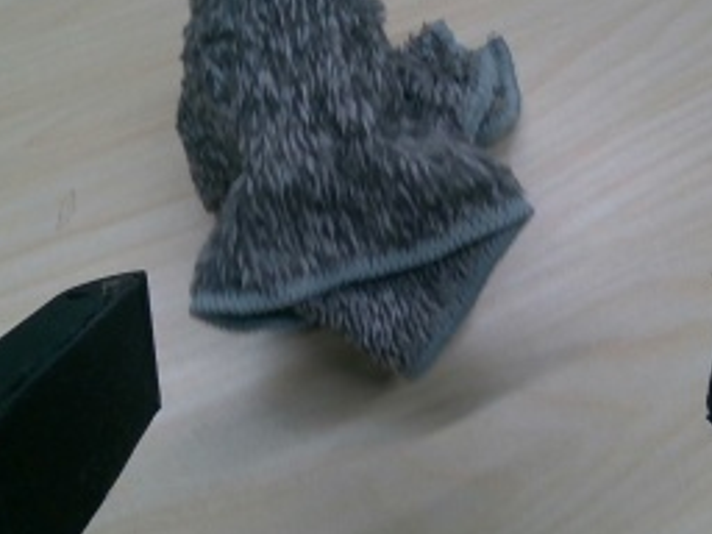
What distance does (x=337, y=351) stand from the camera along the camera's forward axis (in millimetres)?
186

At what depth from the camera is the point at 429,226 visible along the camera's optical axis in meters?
0.14

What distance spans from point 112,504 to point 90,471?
10.6cm

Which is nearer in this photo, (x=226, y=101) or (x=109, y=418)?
(x=109, y=418)

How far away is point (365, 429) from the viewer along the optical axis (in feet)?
0.57

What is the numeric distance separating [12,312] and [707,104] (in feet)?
0.84

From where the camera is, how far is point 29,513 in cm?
6.7

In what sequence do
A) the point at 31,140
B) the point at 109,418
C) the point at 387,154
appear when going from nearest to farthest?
1. the point at 109,418
2. the point at 387,154
3. the point at 31,140

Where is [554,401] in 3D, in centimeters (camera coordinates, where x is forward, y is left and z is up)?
(17.1, -5.7, -3.9)

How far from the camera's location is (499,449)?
16.7 centimetres

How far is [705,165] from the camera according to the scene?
0.677 feet

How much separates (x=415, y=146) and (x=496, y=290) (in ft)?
0.23

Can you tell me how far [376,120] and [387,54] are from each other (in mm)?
20

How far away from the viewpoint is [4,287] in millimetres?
208

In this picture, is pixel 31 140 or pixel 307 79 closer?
pixel 307 79

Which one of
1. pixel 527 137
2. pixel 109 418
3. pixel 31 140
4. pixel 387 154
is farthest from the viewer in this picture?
pixel 31 140

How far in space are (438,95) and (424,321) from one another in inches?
2.22

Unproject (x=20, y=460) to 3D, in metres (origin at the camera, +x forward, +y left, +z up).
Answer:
(0.065, 0.036, -0.021)

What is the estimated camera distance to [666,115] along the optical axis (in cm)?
21.9

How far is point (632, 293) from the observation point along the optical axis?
0.608 ft

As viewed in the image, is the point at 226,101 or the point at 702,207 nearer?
the point at 226,101

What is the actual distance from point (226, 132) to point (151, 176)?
0.09 meters

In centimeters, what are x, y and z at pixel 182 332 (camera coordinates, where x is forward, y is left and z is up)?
(19.4, 5.5, -2.1)
